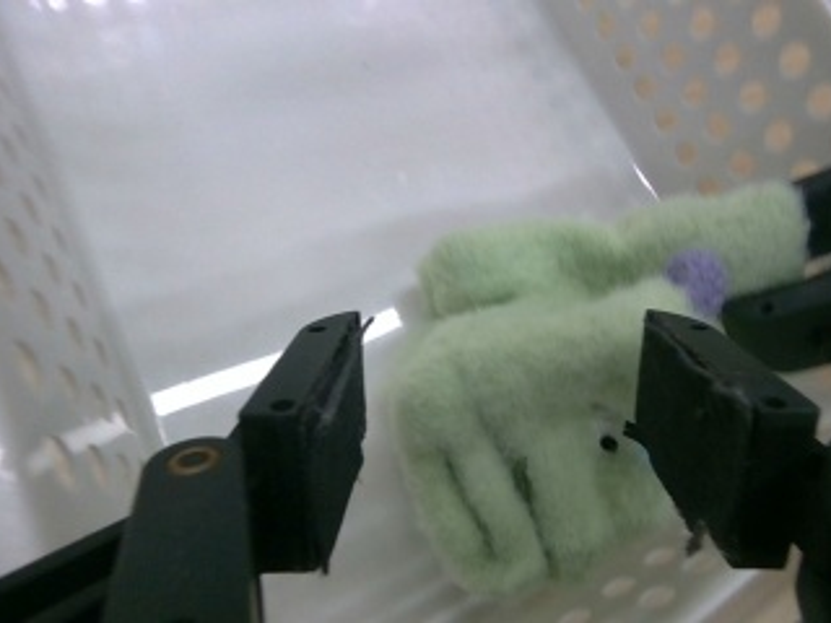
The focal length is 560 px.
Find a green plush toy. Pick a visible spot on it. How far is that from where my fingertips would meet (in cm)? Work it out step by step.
Where the fingertips would meet: pixel (510, 344), depth ≈ 11.2 cm
Green plush toy: pixel (533, 491), depth ≈ 13.3 cm
Ahead = object depth - fingertip depth = 13.3 - 11.2 = 2.1 cm
Right of the fingertips ≈ 0.7 cm
Down from the fingertips ≈ 3.6 cm
Straight-line distance = √(ahead² + right² + down²) = √(2.1² + 0.7² + 3.6²) = 4.2 cm
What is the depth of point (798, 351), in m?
0.128
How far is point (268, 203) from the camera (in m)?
0.172
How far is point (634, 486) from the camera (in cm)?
13.7
